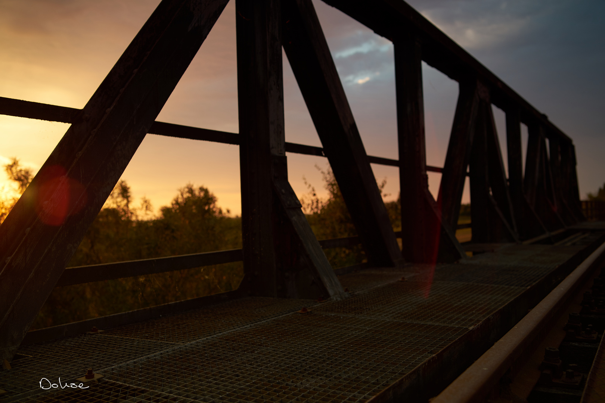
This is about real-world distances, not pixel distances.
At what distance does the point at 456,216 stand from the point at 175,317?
17.2ft

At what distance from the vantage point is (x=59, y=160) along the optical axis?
2.38m

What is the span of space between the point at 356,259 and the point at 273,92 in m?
15.3

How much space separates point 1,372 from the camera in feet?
6.74

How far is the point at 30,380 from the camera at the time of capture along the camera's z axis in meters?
1.93

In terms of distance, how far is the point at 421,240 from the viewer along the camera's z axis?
6008 mm

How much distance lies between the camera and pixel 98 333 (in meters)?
2.69

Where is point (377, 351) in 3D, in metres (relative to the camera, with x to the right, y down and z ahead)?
(0.35, 0.69, 2.17)

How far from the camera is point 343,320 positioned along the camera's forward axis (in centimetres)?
284

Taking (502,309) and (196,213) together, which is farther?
(196,213)

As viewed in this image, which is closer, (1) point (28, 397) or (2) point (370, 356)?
(1) point (28, 397)

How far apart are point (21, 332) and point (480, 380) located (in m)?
2.02

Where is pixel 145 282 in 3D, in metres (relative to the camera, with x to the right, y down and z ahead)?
(-5.55, 2.86, 16.58)

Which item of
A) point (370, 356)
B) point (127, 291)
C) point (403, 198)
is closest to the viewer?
point (370, 356)

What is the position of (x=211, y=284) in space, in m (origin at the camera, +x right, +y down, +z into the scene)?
(-4.96, 4.54, 25.56)

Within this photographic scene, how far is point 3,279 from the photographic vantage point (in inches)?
83.4

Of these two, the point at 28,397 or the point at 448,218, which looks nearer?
the point at 28,397

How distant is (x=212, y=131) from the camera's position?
3639 millimetres

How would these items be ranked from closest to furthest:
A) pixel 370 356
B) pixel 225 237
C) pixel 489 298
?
pixel 370 356 < pixel 489 298 < pixel 225 237

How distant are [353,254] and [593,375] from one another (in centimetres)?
1739

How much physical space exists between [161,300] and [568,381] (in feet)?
78.4

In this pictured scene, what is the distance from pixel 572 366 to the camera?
6.95ft

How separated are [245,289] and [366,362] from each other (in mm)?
1946
